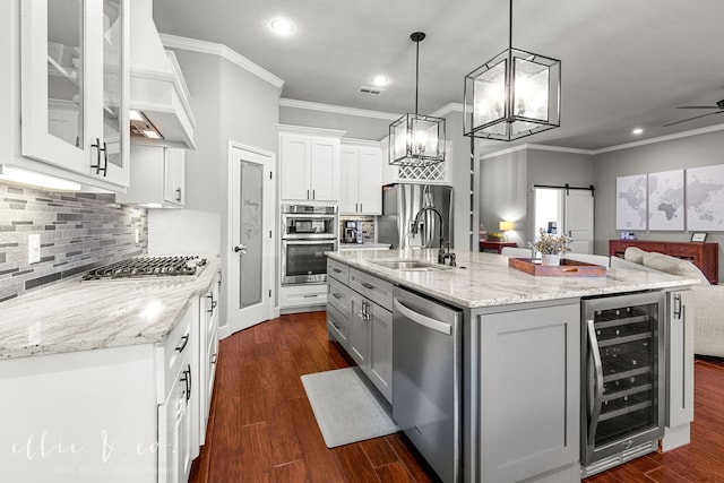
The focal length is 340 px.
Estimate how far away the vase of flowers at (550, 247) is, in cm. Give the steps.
Endpoints: (532, 243), (567, 252)
Physical size ≈ 21.5 cm
Size in pixels = √((567 - 532)² + (252 - 243)²) = 36 px
Distance from the camera = focal length × physical size / size in pixels = 340 × 21.5 / 36 = 203.1 cm
